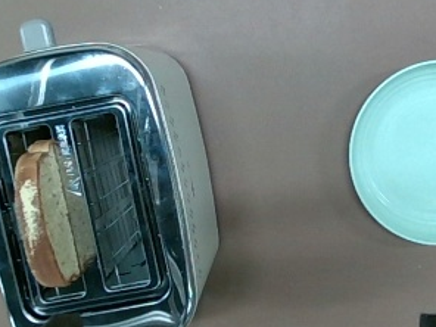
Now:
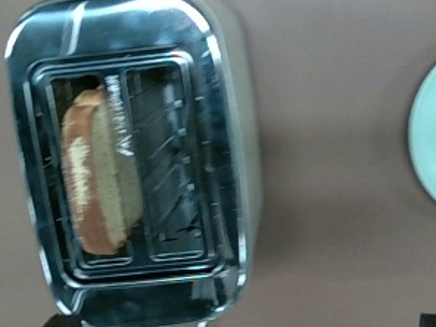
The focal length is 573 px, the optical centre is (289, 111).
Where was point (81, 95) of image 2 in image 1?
[33, 144]
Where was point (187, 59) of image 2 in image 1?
[126, 105]
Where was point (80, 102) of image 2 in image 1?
[31, 150]
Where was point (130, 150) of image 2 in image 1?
[79, 191]
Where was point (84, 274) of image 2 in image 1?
[43, 310]
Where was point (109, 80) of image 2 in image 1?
[57, 129]
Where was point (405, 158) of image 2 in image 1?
[350, 187]
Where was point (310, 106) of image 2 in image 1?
[257, 146]
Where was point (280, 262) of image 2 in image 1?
[241, 297]
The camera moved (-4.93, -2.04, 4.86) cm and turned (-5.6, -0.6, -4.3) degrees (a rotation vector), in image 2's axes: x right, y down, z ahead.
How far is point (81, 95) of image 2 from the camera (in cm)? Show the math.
Same point in image 1: (33, 144)
Lens distortion: small
Without the rotation = (33, 144) rotated by (5.6, 0.6, 4.3) degrees = (40, 69)
Shift in x = 40 - 81 = -41 px
Pixels from centre = 40 - 289 = -249 px
Depth = (focal length × move right - pixels from centre × move ahead) / shift = (573 × (-4.93) - (-249) × 4.86) / (-41) = (-2824.89 - (-1210.14)) / (-41) = -1614.75 / (-41) = 39.4 cm
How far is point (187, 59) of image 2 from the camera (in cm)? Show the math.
Same point in image 1: (126, 105)
Lens distortion: small
Without the rotation = (126, 105) rotated by (5.6, 0.6, 4.3) degrees = (134, 37)
Shift in x = 134 - 187 = -53 px
Pixels from centre = 134 - 289 = -155 px
Depth = (focal length × move right - pixels from centre × move ahead) / shift = (573 × (-4.93) - (-155) × 4.86) / (-53) = (-2824.89 - (-753.3)) / (-53) = -2071.59 / (-53) = 39.1 cm
